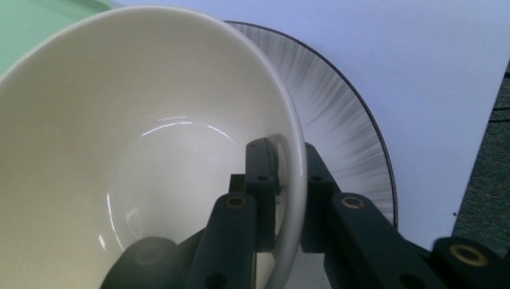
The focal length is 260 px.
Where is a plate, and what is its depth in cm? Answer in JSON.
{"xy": [343, 102], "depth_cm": 13.5}
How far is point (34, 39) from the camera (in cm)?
19.8
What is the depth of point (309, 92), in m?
0.143
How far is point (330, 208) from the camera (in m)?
0.071
